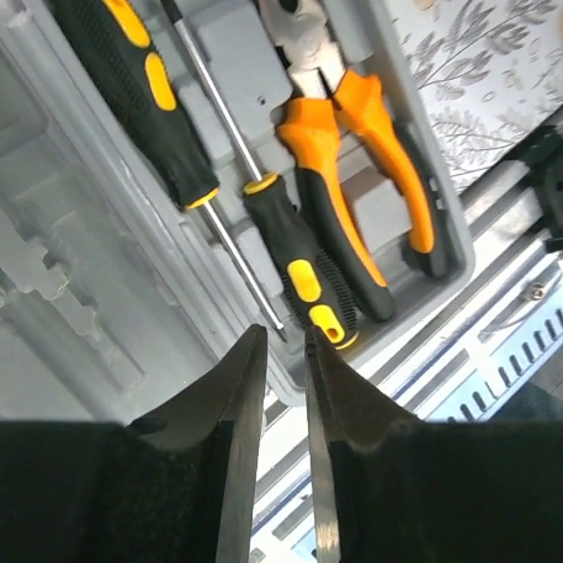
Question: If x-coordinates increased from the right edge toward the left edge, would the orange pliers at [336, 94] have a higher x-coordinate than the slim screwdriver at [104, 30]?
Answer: no

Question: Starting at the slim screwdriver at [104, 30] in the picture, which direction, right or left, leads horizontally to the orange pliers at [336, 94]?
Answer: right

